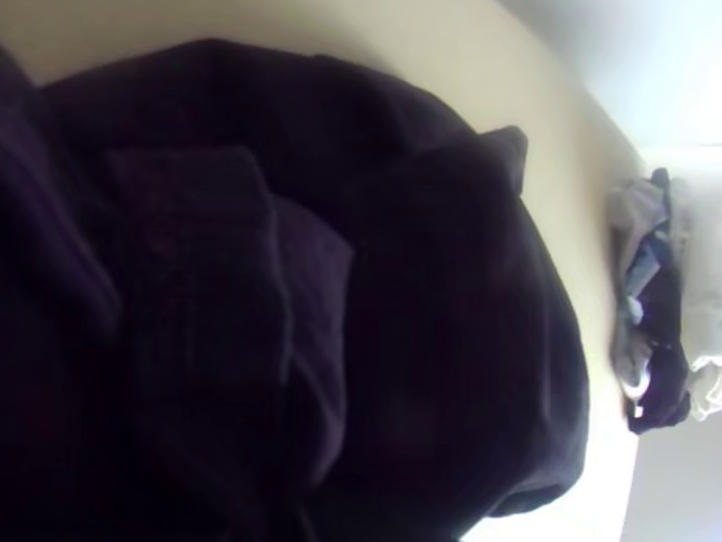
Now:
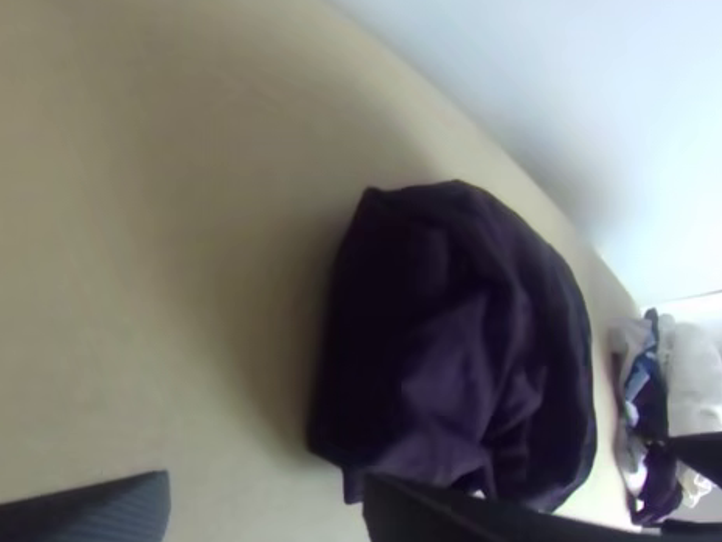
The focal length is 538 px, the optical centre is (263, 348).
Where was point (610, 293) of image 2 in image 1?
[608, 145]
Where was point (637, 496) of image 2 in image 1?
[637, 402]
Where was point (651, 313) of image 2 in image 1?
[660, 176]
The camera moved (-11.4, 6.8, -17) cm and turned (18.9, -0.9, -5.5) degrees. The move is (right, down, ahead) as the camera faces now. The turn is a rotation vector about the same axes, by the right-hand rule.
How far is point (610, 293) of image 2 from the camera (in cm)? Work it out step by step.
In image 1: (608, 145)
Lens distortion: too large to triangulate
Depth by eye ≈ 72.8 cm
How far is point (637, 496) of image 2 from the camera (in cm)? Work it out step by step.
In image 1: (637, 402)
Lens distortion: too large to triangulate
Depth by eye ≈ 70.2 cm
